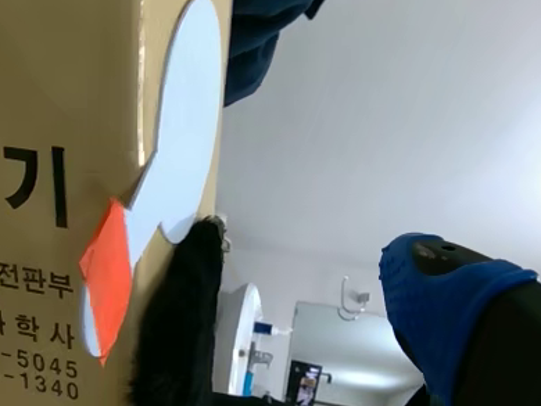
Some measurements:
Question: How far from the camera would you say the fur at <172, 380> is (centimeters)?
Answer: That's 15 cm.

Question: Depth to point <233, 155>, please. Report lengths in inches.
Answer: 72 in.

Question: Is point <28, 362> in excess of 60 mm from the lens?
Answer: Yes.

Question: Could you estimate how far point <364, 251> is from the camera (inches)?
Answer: Its depth is about 91 in.

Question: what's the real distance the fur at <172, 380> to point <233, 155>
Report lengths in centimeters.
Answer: It's about 169 cm.

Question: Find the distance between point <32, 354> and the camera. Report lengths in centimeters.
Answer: The camera is 14 cm from point <32, 354>.

